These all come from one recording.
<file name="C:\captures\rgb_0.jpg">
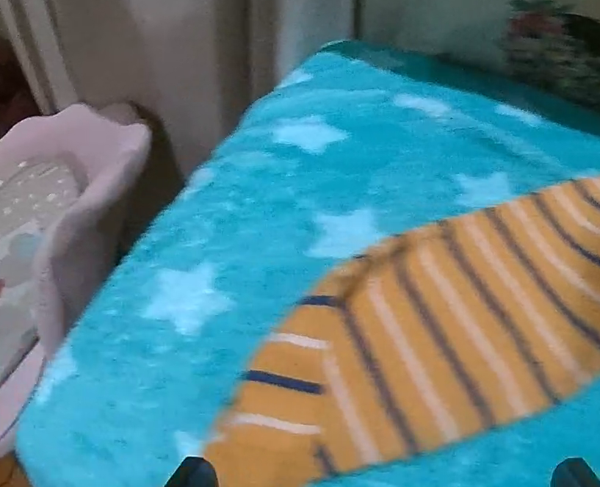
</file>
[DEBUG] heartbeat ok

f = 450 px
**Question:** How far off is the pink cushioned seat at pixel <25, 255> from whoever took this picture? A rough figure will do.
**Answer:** roughly 71 cm

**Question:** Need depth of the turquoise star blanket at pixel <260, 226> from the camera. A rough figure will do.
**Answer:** roughly 30 cm

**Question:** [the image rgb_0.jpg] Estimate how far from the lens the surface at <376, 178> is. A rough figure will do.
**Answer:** roughly 33 cm

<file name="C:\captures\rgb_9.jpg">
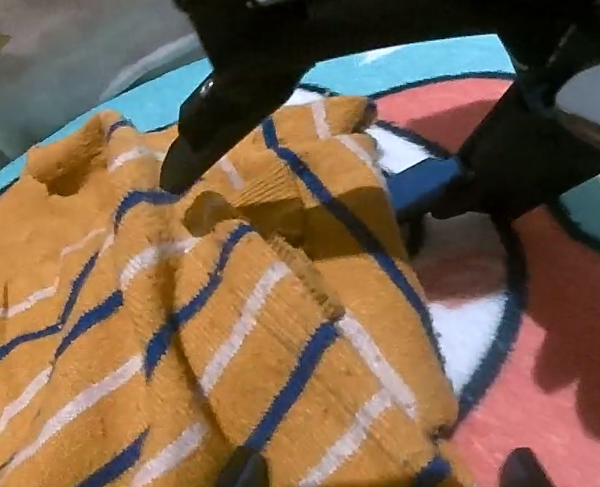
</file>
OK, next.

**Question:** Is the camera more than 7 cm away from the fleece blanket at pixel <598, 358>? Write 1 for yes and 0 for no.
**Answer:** 1

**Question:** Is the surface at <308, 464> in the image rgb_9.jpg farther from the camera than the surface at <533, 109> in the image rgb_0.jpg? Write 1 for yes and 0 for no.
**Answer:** 0

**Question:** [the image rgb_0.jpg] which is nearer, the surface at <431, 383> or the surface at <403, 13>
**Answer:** the surface at <431, 383>

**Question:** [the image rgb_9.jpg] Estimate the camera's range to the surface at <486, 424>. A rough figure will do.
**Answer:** roughly 12 cm

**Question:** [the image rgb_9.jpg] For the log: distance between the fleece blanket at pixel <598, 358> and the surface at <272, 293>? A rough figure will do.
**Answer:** roughly 11 cm

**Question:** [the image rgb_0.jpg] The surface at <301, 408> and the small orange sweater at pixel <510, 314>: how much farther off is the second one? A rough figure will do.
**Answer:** roughly 4 cm

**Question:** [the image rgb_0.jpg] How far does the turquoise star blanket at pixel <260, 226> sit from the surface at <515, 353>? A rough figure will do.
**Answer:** roughly 18 cm

